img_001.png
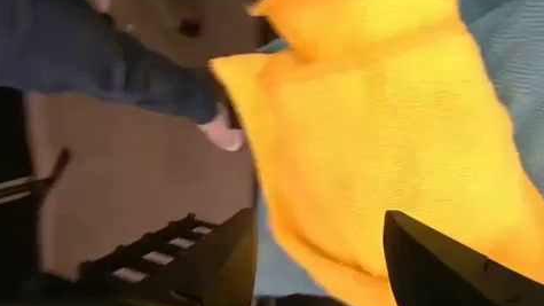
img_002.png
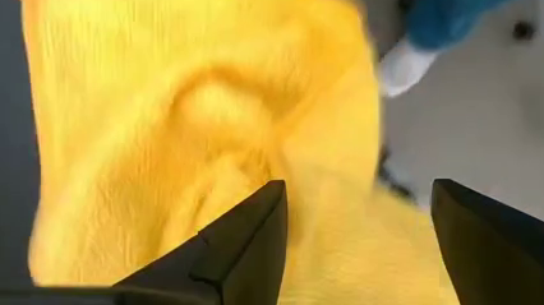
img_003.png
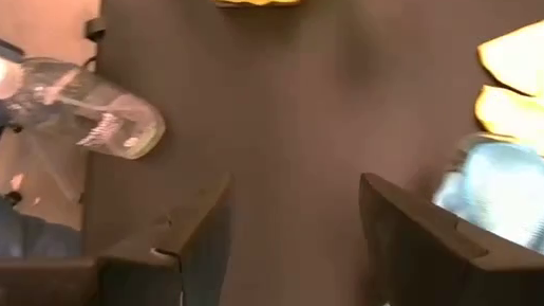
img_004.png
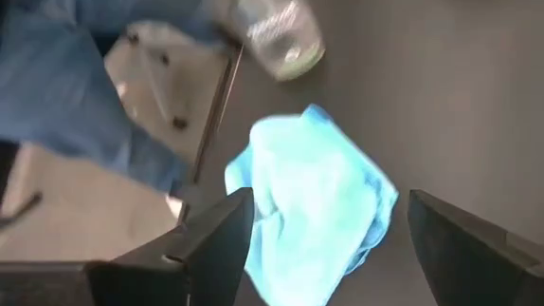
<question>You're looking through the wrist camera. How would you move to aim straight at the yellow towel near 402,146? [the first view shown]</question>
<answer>right: 3.3 cm; up: 1.0 cm</answer>
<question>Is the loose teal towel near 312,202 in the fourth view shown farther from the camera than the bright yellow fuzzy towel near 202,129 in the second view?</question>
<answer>yep</answer>
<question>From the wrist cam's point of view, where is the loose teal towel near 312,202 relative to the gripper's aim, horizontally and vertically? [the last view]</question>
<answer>left: 0.3 cm; down: 9.5 cm</answer>
